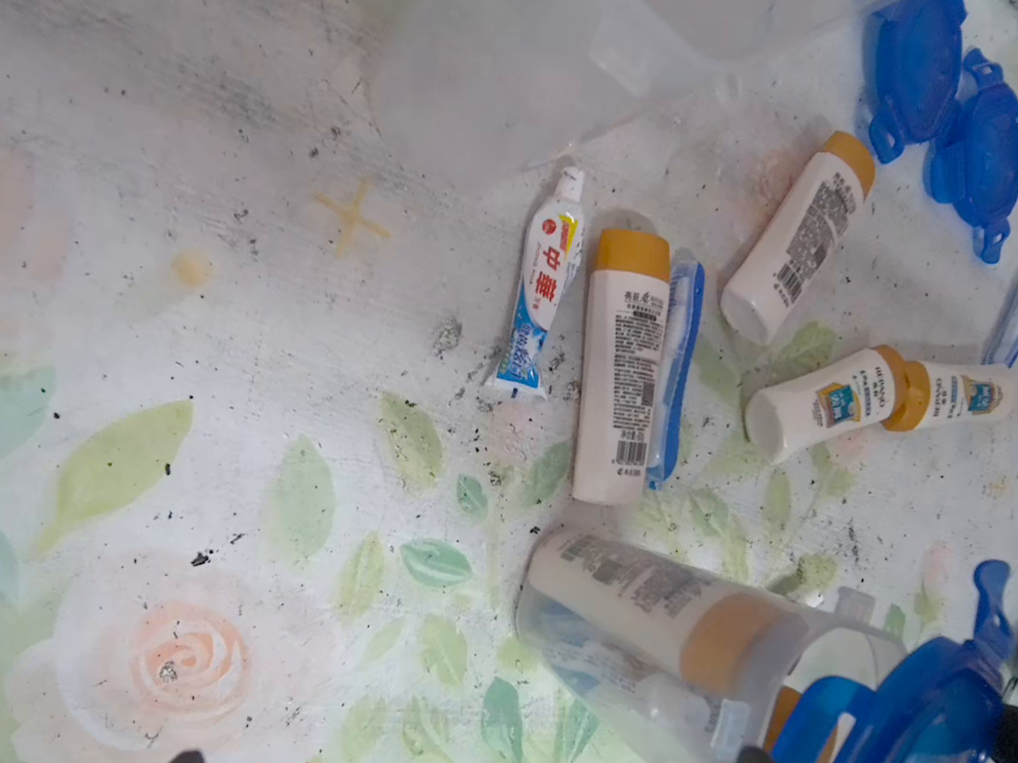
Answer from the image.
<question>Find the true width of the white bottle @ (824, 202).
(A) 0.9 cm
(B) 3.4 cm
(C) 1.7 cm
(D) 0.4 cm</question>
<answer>(B) 3.4 cm</answer>
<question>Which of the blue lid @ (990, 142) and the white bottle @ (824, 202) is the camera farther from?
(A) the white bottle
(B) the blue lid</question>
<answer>(B) the blue lid</answer>
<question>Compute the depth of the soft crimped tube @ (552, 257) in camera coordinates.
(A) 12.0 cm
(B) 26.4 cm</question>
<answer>(B) 26.4 cm</answer>
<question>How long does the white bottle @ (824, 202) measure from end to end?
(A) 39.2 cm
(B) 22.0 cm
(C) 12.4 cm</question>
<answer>(C) 12.4 cm</answer>
